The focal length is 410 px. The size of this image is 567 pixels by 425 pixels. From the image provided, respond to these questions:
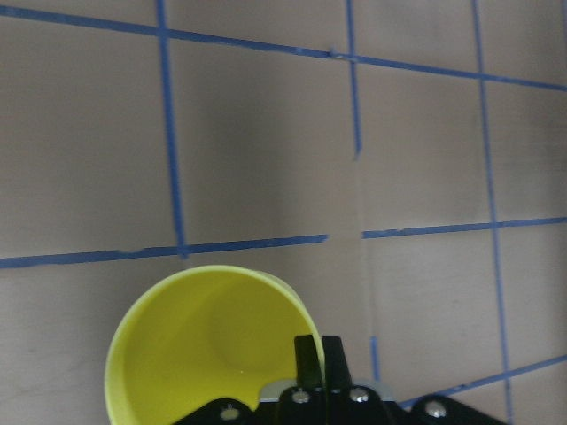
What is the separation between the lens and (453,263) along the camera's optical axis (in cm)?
61.8

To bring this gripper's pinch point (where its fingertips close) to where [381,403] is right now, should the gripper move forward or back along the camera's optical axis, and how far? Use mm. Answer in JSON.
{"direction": "back", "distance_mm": 50}

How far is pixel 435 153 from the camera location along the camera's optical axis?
60.7 cm

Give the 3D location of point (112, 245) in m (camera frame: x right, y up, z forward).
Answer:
(-0.180, -0.033, 0.425)

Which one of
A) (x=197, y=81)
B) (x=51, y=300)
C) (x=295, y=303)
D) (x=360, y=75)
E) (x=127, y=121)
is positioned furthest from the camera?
(x=360, y=75)

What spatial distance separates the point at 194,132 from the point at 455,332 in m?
0.47

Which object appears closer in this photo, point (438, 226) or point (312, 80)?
point (312, 80)

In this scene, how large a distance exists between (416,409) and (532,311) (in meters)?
0.70

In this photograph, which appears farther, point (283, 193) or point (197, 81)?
point (283, 193)

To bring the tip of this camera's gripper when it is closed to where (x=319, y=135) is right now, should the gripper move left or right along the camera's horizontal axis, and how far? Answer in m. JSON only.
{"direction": "right", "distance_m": 0.030}

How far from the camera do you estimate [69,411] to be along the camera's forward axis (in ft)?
1.33

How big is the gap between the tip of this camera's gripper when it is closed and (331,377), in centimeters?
3.4

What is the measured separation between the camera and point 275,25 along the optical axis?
1.651 ft

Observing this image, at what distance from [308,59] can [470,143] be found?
0.967 ft

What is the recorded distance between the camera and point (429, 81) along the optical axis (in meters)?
0.60

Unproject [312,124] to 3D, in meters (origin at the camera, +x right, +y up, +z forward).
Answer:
(0.033, 0.114, 0.522)

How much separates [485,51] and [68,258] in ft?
2.16

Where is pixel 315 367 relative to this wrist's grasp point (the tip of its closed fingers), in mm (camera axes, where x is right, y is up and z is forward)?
(-3, 8, -28)

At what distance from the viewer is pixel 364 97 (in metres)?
0.56

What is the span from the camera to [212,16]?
471 millimetres

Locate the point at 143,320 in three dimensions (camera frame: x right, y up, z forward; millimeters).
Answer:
(-60, -45, 172)

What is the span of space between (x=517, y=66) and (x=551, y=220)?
271 millimetres

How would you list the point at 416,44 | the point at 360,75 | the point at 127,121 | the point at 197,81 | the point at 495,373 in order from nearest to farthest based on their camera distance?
1. the point at 127,121
2. the point at 197,81
3. the point at 360,75
4. the point at 416,44
5. the point at 495,373

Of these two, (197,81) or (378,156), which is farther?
(378,156)

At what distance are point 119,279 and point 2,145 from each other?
0.550 ft

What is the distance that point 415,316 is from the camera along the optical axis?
0.59m

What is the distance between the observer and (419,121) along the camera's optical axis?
1.951 ft
